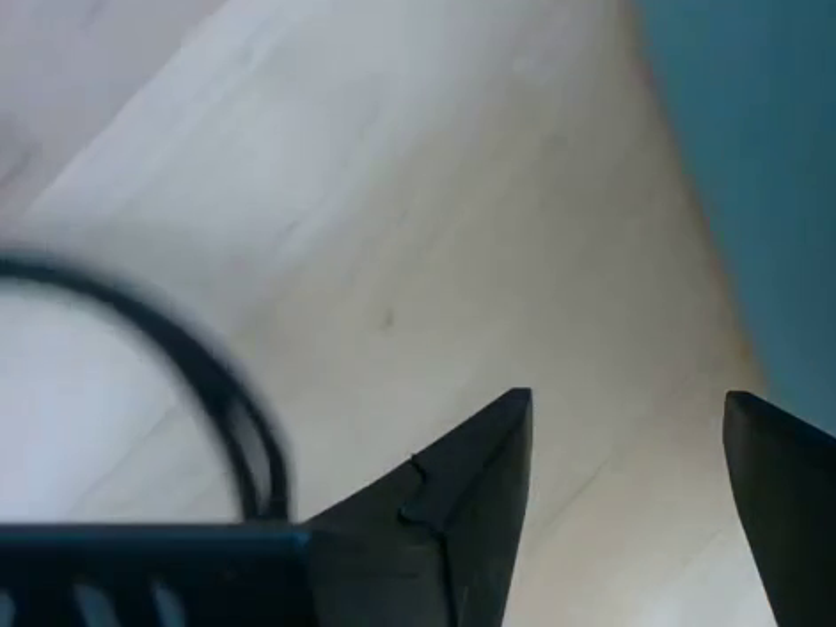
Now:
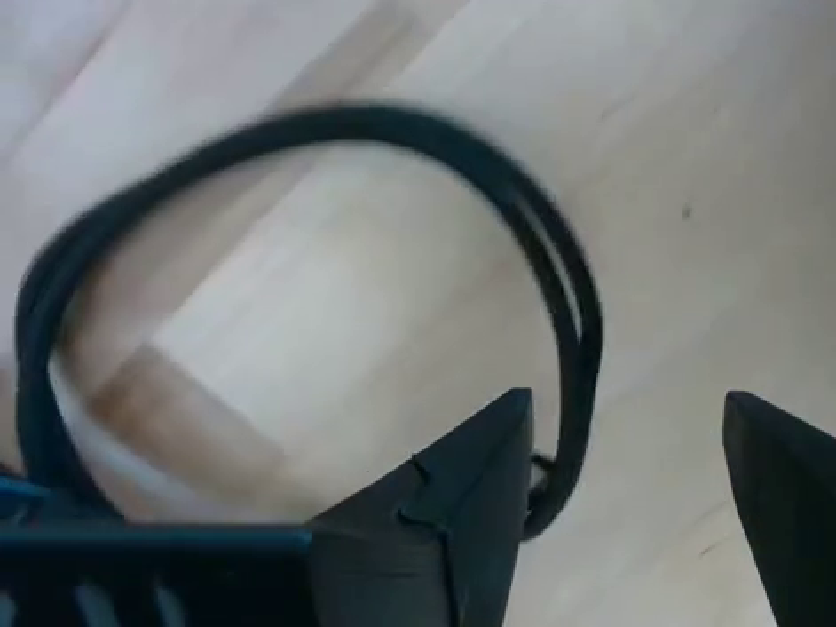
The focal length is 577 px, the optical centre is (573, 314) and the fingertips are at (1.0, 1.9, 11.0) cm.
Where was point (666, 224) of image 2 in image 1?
[367, 330]
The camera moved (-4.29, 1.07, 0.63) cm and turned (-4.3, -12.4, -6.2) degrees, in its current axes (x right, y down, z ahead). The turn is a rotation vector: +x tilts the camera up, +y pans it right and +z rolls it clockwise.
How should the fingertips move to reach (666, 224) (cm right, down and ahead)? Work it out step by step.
Match in image 1: (367, 330)
Lens distortion: small
Corrected for the turn = (367, 330) rotated by (4.3, 12.4, 6.2) degrees = (501, 272)
Disparity in x = 501 - 666 = -165 px
Pixels from centre = 501 - 573 = -72 px
Depth = (focal length * move right - pixels from centre * move ahead) / disparity = (577 * (-4.29) - (-72) * 0.63) / (-165) = (-2475.33 - (-45.36)) / (-165) = -2429.97 / (-165) = 14.7 cm
Right of the camera = (x - centre x) * depth / focal length = (666 - 573) * 14.7 / 577 = 2.4 cm
Down from the camera = (y - centre y) * depth / focal length = (224 - 314) * 14.7 / 577 = -2.3 cm
From the fingertips = (right, down, depth) - fingertips = (2.4, -2.3, 14.7) - (1.0, 1.9, 11.0) = (1.4, -4.2, 3.7) cm
Between the fingers? no
